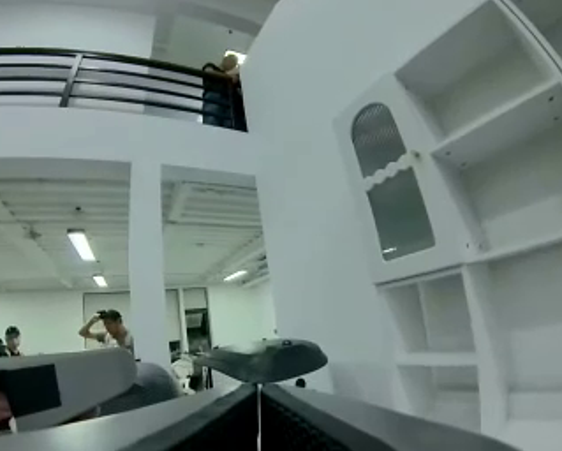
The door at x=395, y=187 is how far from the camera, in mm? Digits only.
784
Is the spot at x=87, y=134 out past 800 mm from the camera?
yes
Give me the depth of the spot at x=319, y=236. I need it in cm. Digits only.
147.6
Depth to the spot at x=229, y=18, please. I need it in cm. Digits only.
315.1
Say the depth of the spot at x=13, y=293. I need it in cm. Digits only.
402.2
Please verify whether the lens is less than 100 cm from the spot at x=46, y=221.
no
